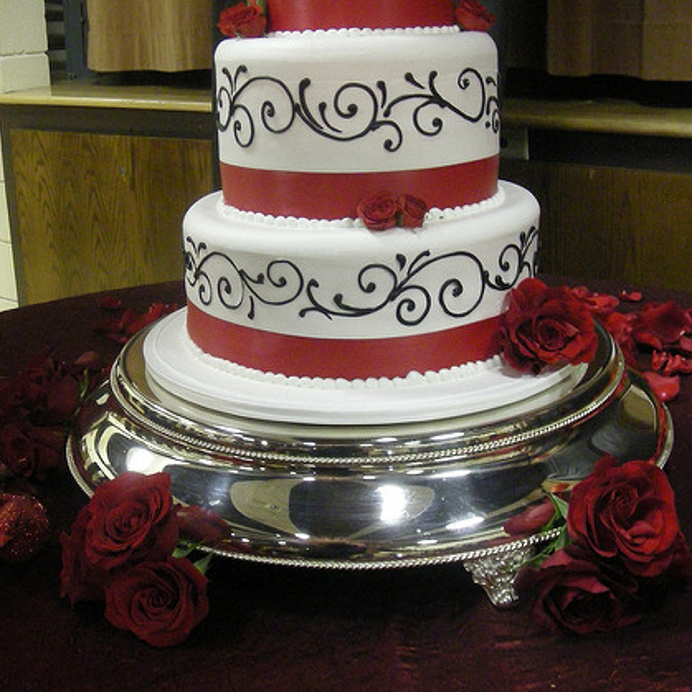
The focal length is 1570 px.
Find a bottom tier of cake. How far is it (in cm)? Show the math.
Position in the image: (352, 286)
Edge pixels: (187, 299), (534, 273)
Size in the image = √((534 − 187)² + (299 − 273)²) = 348 px
Physical size ≈ 26.0 cm
Depth = focal length × physical size ÷ size in the image = 1570 × 26.0 ÷ 348 = 117.3 cm
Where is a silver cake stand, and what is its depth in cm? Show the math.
Position in the image: (370, 469)
Edge pixels: (73, 469), (668, 455)
Size in the image = √((668 − 73)² + (469 − 455)²) = 595 px
Physical size ≈ 41.0 cm
Depth = focal length × physical size ÷ size in the image = 1570 × 41.0 ÷ 595 = 108.2 cm
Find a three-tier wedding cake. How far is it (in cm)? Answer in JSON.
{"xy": [354, 157], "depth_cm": 116.0}
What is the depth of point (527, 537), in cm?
104.8
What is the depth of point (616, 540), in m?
1.00
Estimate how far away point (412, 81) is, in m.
1.16
